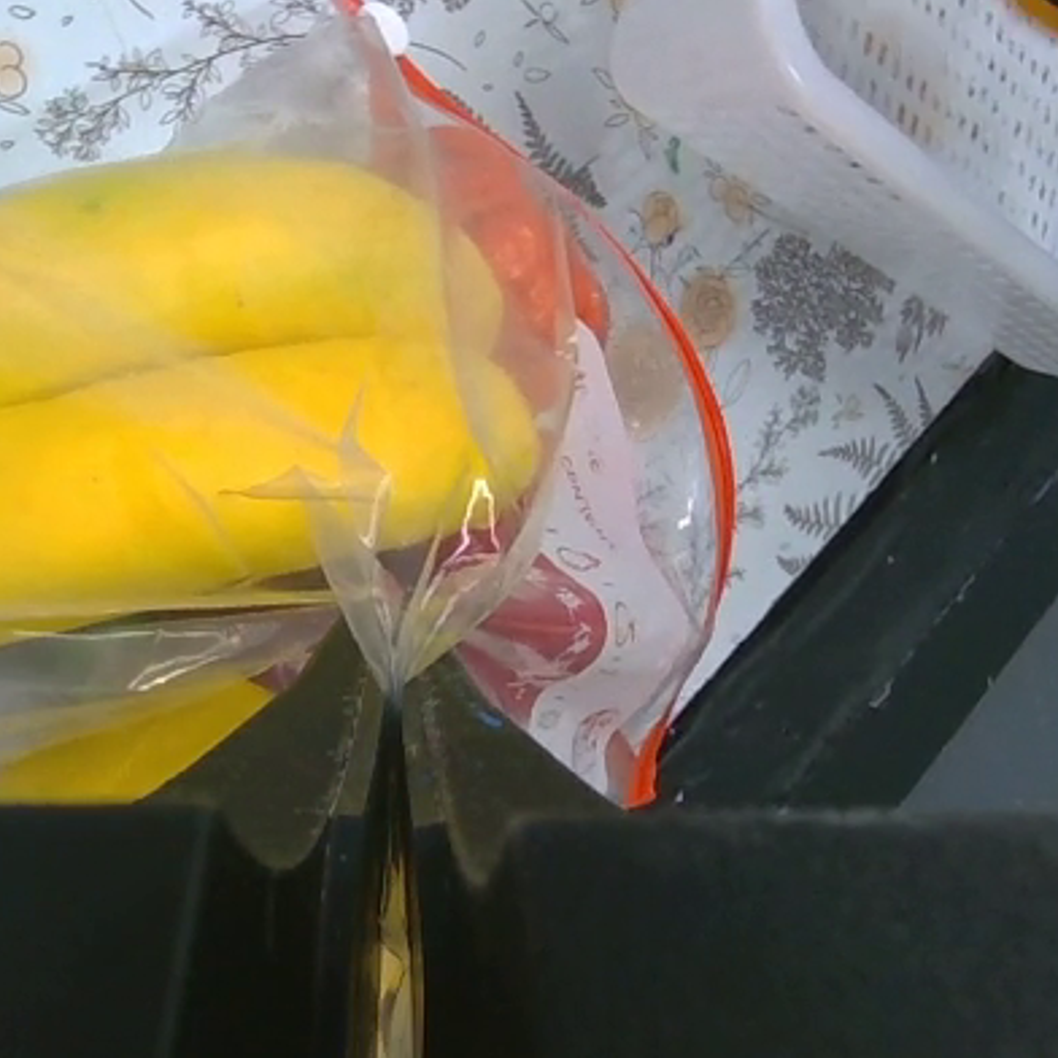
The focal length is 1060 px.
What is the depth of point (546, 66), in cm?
34.4
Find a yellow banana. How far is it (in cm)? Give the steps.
Pixel: (133, 492)
Edge pixels: (59, 399), (103, 618)
Apparent span = sqrt((103 - 59)^2 + (618 - 399)^2) = 223 px
True span ≈ 3.7 cm
Distance = focal length * true span / apparent span = 1060 * 3.7 / 223 = 17.6 cm
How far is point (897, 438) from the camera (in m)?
0.45
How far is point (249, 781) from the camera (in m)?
0.08
